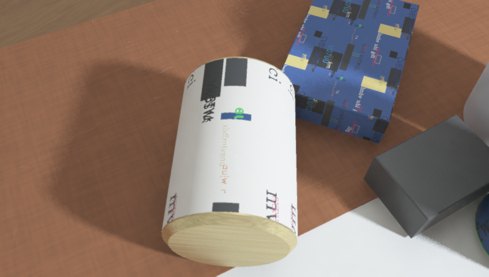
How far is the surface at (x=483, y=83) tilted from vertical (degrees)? 3 degrees
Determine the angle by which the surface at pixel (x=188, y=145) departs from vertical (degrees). 49 degrees
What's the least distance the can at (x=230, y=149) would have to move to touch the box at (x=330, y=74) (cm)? 0.9 centimeters
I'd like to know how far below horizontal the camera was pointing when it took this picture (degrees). 57 degrees
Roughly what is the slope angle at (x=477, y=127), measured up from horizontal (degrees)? 86 degrees
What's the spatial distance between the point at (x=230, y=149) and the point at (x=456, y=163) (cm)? 14.8 centimeters
